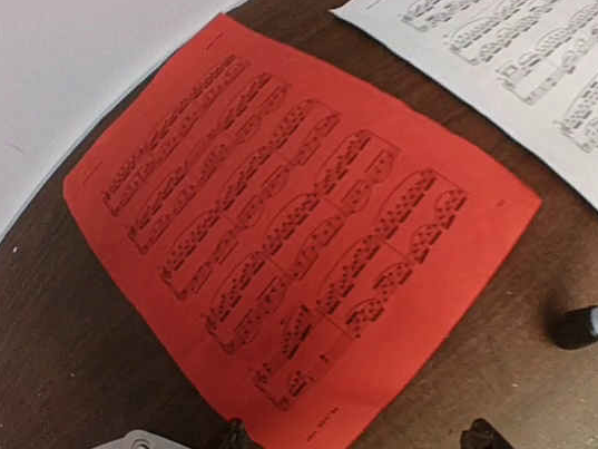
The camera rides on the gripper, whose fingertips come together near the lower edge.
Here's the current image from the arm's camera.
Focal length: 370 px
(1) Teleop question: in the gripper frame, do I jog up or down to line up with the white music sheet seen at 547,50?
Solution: Up
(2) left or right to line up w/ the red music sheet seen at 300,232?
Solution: Left
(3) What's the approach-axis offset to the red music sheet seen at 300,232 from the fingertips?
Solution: Roughly 13.1 cm
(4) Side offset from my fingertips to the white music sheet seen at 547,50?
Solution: 13.5 cm to the right
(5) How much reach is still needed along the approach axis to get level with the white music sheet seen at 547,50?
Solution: Roughly 19.2 cm
